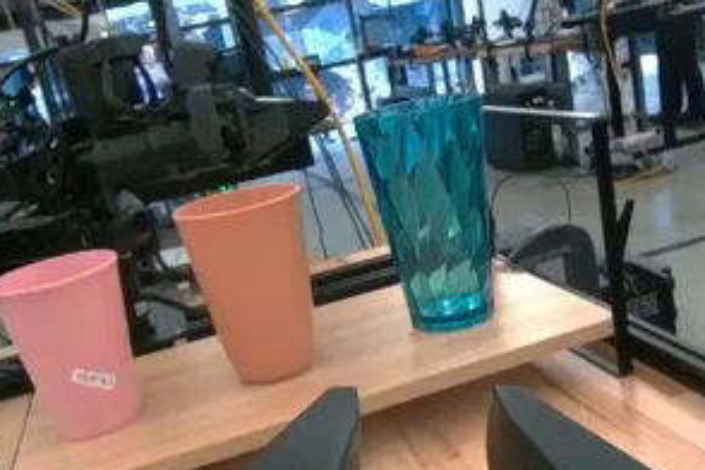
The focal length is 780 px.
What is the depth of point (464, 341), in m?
0.532
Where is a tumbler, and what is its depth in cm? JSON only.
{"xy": [430, 207], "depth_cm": 53.1}
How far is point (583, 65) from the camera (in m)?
4.710
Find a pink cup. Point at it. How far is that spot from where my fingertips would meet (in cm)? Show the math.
Where the fingertips would meet: pixel (435, 413), depth ≈ 10.9 cm
Pink cup: pixel (63, 336), depth ≈ 47.2 cm
Ahead = object depth - fingertip depth = 47.2 - 10.9 = 36.3 cm
Right of the fingertips ≈ -19.1 cm
Down from the fingertips ≈ 1.5 cm
Distance = sqrt(ahead^2 + right^2 + down^2) = sqrt(36.3^2 + (-19.1)^2 + 1.5^2) = 41.0 cm
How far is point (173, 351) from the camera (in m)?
0.627
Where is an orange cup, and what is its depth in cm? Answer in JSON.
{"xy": [248, 276], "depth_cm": 49.8}
